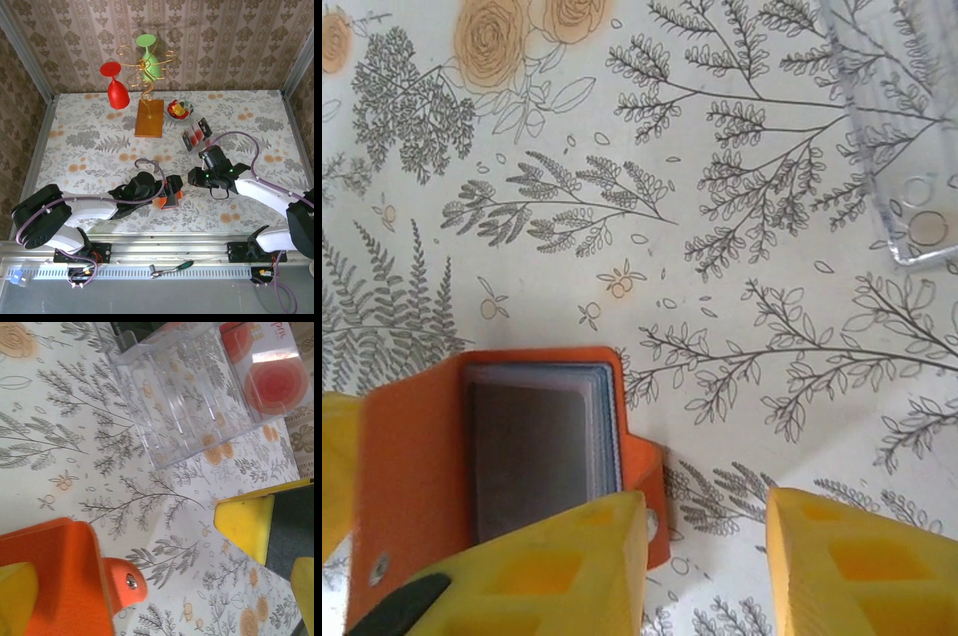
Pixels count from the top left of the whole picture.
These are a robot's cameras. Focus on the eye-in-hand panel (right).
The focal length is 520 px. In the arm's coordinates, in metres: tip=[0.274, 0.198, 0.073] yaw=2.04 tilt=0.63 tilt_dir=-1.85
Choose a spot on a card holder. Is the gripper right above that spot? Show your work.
Card holder: pixel (405, 437)
Where the gripper would land: (807, 436)
Gap right in the image ~ -0.113 m
Gap up in the image ~ -0.001 m
Image right, in the arm's axes = (cos(yaw), sin(yaw)) = (cos(2.04), sin(2.04)) = (-0.452, 0.892)
Image up, in the arm's axes = (-sin(yaw), cos(yaw)) = (-0.892, -0.452)
Move = gap right * image right + gap up * image up = -0.113 * (-0.452, 0.892) + (-0.001) * (-0.892, -0.452) = (0.052, -0.100) m
New position = tip + move = (0.274, 0.198) + (0.052, -0.100) = (0.326, 0.098) m
Distance to move = sqrt(0.052**2 + (-0.100)**2) = 0.113 m
Lined up (within 0.02 m)? 0.113 >= 0.02, so no
